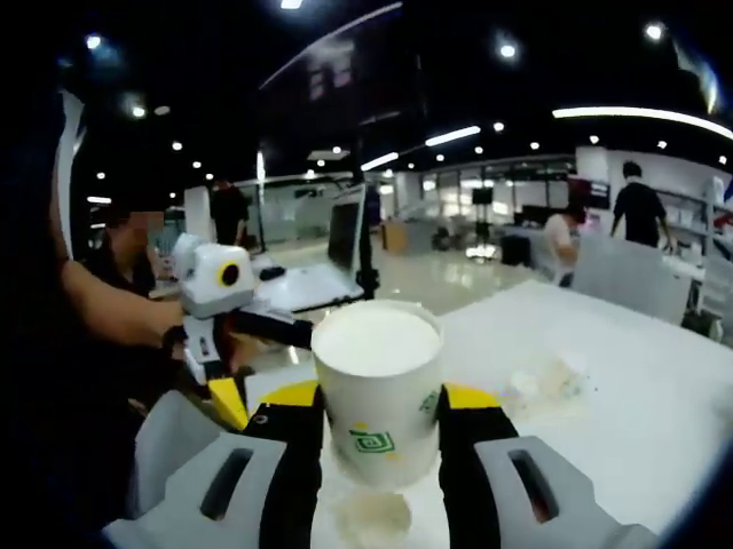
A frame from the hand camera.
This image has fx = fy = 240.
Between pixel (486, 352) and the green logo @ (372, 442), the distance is 0.53 m.
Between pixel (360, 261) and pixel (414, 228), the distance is 4.81 m.
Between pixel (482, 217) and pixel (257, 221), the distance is 5.73 m.
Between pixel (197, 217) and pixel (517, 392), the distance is 7.27 m.
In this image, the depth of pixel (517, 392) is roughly 0.29 m.
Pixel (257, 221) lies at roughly 5.75 m from the camera.
